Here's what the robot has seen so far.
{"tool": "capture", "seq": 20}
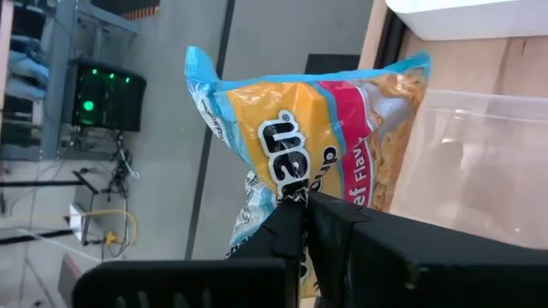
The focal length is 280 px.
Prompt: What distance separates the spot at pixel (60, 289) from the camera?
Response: 9.6 ft

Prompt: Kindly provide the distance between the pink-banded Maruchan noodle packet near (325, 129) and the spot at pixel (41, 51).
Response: 8.7 ft

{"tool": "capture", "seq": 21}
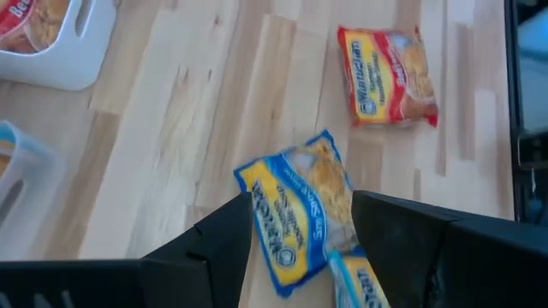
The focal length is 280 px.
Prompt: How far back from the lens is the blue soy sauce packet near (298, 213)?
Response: 0.9 ft

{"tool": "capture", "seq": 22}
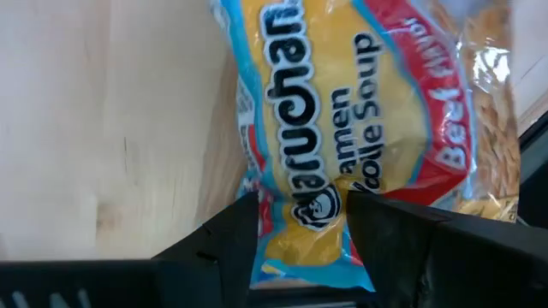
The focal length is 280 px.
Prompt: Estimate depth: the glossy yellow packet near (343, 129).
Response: 0.3 ft

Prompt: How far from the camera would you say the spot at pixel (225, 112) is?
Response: 0.4 ft

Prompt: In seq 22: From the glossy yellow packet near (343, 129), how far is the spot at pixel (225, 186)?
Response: 0.3 ft

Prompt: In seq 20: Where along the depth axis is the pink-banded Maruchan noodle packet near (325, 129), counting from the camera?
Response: 0.4 ft

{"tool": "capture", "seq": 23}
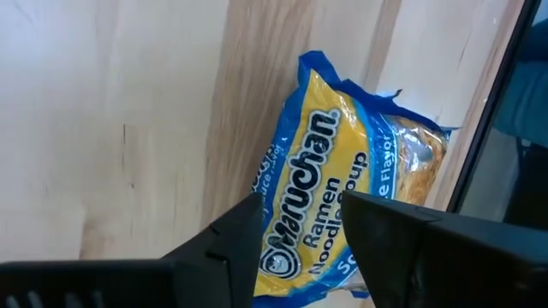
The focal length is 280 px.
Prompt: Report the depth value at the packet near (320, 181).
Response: 0.4 ft

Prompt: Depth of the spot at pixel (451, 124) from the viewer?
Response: 0.8 ft

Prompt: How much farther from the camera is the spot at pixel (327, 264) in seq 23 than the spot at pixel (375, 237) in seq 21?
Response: 0.2 ft

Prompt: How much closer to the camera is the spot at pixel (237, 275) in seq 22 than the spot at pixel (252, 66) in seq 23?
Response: 0.2 ft

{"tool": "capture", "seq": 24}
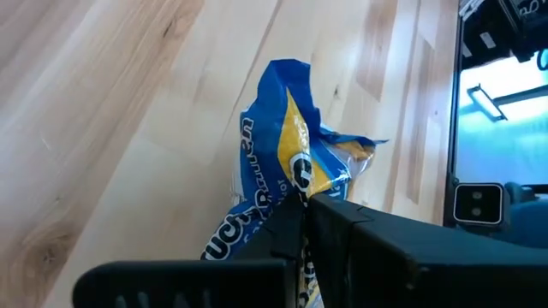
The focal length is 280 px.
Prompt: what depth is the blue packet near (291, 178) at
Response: 0.3 ft

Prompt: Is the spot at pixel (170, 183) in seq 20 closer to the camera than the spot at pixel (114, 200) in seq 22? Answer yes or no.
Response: no

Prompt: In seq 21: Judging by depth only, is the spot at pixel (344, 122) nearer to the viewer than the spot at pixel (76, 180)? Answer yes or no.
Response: no

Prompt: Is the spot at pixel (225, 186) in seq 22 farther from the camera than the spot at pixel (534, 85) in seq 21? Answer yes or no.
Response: no

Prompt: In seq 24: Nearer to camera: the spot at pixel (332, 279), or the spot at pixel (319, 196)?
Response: the spot at pixel (332, 279)

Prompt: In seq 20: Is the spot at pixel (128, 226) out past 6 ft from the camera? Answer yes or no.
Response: yes

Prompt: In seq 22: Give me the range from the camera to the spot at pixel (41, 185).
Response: 0.4 ft

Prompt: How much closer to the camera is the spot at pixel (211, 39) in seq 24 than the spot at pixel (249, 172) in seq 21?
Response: 0.4 ft

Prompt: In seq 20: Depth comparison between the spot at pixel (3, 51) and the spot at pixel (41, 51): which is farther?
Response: the spot at pixel (41, 51)

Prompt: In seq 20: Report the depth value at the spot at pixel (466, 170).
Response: 0.9 ft

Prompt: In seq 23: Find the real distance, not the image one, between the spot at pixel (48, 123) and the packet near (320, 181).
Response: 0.4 ft

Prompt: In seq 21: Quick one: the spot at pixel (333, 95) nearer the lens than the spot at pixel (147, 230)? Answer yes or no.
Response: no

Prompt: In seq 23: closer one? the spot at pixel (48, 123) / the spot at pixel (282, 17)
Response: the spot at pixel (48, 123)

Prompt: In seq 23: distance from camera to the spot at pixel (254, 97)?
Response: 0.5 ft

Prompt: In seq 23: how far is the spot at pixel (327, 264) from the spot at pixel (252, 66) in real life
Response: 0.4 ft

